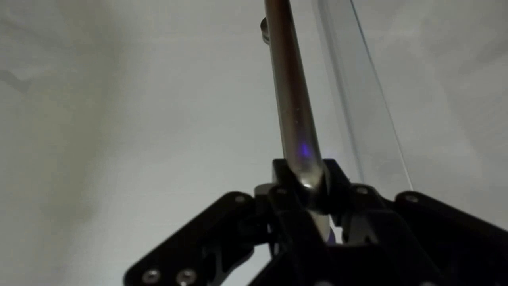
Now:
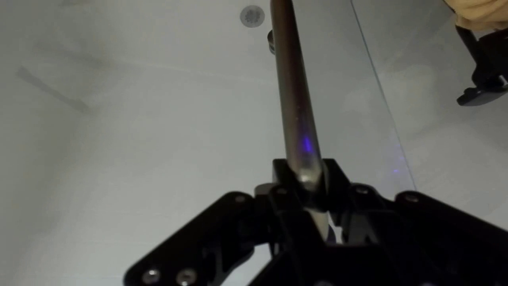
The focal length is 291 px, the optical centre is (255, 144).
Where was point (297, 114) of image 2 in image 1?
moved
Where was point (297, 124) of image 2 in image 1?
moved
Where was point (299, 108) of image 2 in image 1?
moved
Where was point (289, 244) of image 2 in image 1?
on the gripper
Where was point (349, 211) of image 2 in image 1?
on the gripper
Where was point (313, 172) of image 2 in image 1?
moved
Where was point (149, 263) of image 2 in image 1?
on the gripper
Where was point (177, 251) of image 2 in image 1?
on the gripper
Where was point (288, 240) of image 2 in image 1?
on the gripper
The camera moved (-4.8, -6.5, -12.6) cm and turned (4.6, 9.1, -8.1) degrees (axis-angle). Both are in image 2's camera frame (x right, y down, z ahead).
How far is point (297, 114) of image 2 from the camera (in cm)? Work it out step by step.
Same point in image 1: it moved, so can't triangulate
Depth ≈ 15.0 cm
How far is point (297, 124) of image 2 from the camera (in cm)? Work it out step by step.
Same point in image 1: it moved, so can't triangulate
Depth ≈ 14.9 cm
